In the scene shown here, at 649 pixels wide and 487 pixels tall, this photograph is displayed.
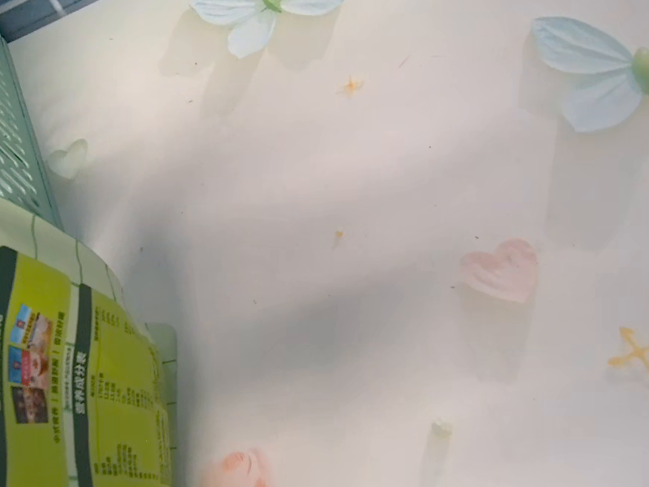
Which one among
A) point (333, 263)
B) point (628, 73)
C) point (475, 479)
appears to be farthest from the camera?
point (628, 73)

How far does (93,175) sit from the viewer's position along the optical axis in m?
0.348

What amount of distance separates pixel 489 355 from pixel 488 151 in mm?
116

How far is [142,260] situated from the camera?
0.312 m

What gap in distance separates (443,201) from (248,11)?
0.216m

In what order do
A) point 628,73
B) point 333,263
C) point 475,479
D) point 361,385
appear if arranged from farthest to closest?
point 628,73
point 333,263
point 361,385
point 475,479

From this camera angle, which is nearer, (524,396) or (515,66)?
(524,396)

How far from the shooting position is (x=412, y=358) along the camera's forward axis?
271mm

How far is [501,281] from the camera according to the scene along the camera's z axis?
0.939 feet

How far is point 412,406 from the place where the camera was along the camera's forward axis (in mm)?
261

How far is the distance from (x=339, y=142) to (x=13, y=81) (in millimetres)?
279

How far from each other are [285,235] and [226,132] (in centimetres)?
9.2

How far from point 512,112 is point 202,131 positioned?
197mm

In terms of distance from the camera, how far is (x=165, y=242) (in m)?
0.317

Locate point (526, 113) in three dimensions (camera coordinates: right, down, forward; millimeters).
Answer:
(114, -70, 332)

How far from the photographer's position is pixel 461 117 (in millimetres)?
336

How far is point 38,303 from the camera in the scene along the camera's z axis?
0.543ft

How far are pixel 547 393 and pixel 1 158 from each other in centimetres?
32.9

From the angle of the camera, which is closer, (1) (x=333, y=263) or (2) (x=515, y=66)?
(1) (x=333, y=263)

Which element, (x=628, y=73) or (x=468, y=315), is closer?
(x=468, y=315)

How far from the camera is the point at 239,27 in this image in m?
0.397

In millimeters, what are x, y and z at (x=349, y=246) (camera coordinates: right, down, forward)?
(13, 2, 304)

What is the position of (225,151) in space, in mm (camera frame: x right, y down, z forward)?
(-70, -59, 345)
